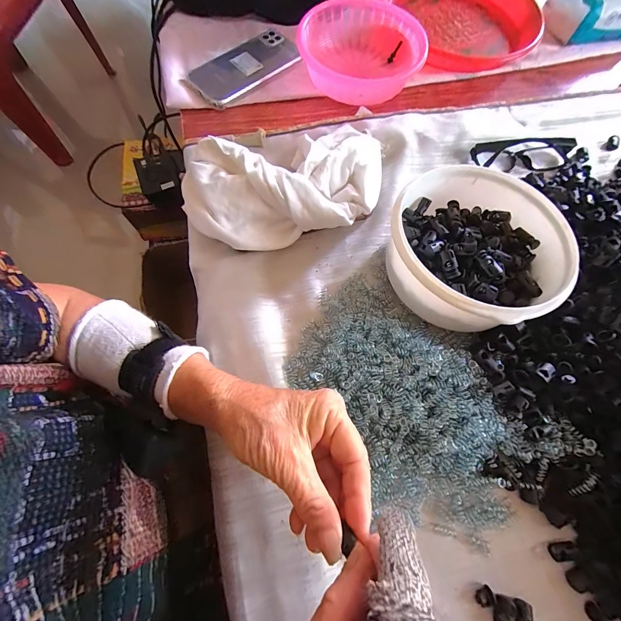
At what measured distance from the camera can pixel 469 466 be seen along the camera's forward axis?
267 mm

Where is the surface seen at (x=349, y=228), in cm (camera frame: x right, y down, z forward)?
(4.7, -9.8, 36.0)

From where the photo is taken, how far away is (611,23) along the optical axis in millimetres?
449

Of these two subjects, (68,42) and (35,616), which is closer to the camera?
(35,616)

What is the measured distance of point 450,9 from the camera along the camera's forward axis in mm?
516

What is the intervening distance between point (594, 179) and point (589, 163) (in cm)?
2.9

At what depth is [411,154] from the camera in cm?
38.0

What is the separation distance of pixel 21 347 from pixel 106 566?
16.9 cm

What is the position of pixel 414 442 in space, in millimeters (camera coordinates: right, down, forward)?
(91, 114, 271)

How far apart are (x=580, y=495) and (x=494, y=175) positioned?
29.4 cm

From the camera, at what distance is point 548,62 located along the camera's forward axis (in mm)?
468

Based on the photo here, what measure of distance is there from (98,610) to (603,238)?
0.519 metres

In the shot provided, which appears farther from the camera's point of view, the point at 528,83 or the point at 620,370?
the point at 528,83

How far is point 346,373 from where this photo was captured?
289mm

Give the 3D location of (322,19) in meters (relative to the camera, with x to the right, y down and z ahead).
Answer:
(0.018, -0.449, 0.455)

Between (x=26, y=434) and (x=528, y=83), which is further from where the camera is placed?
(x=528, y=83)

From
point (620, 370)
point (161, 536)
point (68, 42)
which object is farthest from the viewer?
point (68, 42)

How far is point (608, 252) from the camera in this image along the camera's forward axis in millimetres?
279

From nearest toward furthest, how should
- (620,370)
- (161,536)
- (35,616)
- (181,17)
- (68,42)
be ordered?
(35,616)
(620,370)
(161,536)
(181,17)
(68,42)

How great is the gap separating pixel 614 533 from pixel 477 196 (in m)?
0.315

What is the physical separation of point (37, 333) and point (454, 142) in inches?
18.90

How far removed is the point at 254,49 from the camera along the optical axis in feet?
1.512

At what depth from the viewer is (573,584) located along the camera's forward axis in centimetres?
25.7
